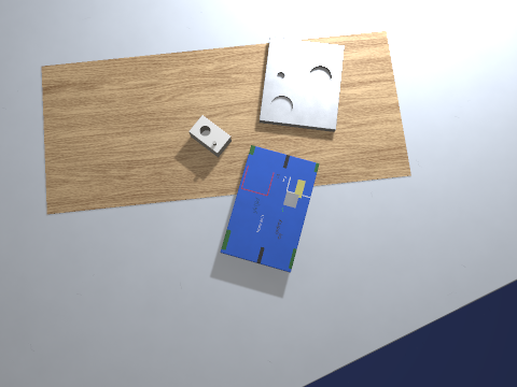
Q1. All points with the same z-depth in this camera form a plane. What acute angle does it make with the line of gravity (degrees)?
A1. 80°

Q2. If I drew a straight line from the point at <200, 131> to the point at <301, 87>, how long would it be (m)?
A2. 0.195 metres

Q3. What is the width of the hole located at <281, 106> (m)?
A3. 0.039 metres

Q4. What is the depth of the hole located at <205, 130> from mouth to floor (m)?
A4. 0.026 metres

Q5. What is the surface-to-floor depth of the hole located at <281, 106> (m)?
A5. 0.004 metres

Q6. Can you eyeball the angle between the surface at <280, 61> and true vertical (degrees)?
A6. 90°

